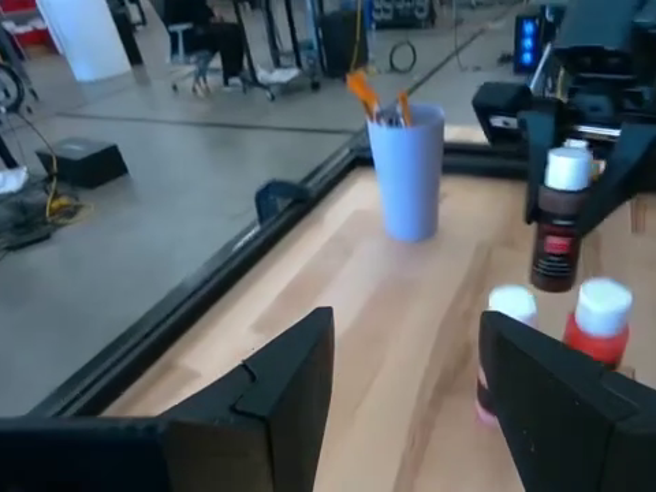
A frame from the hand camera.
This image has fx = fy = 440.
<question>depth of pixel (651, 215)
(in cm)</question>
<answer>About 44.5 cm from the camera.</answer>
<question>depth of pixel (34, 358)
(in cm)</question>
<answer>About 169.9 cm from the camera.</answer>
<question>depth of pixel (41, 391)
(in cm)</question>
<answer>About 155.4 cm from the camera.</answer>
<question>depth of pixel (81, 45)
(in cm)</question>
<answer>About 504.2 cm from the camera.</answer>
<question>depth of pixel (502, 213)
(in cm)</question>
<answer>About 49.2 cm from the camera.</answer>
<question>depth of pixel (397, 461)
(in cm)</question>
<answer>About 27.6 cm from the camera.</answer>
